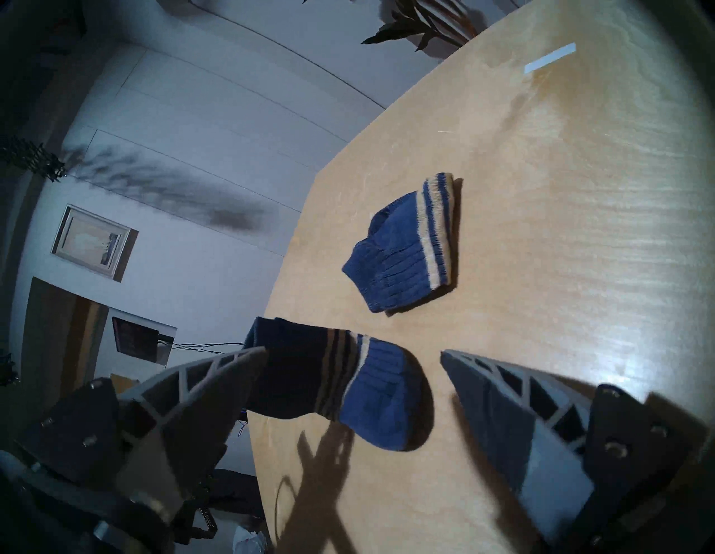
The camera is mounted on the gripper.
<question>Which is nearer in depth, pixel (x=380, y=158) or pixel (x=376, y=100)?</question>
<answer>Pixel (x=380, y=158).</answer>
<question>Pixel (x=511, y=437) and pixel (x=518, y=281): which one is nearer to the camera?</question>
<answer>Pixel (x=511, y=437).</answer>
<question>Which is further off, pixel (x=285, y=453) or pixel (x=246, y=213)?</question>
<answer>Pixel (x=246, y=213).</answer>
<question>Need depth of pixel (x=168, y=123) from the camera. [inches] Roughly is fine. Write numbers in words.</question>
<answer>Seventy-four inches.</answer>
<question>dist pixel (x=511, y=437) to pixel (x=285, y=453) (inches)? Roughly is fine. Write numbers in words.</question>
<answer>Thirteen inches.</answer>
